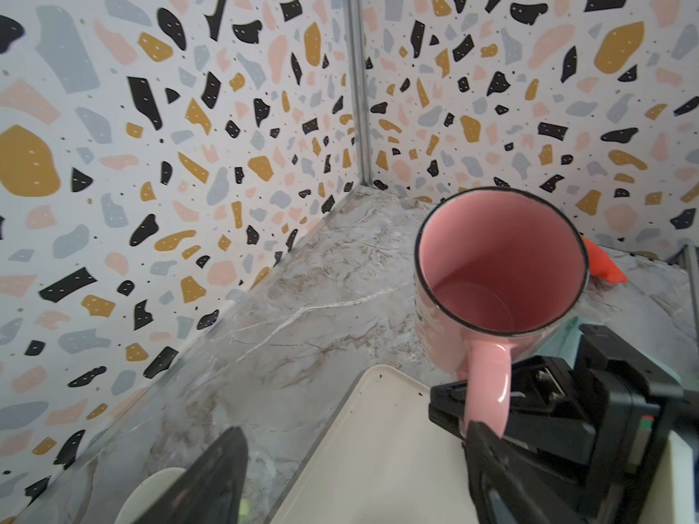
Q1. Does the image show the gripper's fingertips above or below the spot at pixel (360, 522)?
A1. above

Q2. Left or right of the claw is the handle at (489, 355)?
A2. right

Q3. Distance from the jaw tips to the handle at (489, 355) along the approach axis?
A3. approx. 5.0 centimeters

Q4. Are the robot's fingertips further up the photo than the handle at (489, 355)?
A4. no

